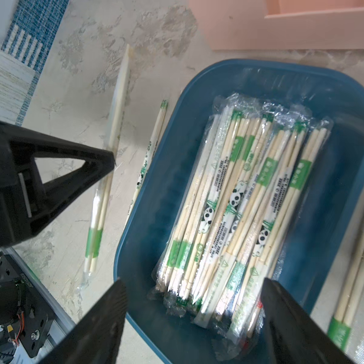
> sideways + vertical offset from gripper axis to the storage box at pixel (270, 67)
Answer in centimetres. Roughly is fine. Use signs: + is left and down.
[-6, -9]
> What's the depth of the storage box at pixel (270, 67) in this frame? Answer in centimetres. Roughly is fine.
17
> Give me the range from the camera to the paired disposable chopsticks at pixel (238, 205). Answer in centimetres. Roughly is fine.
22
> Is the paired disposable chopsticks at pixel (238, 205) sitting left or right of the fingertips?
right
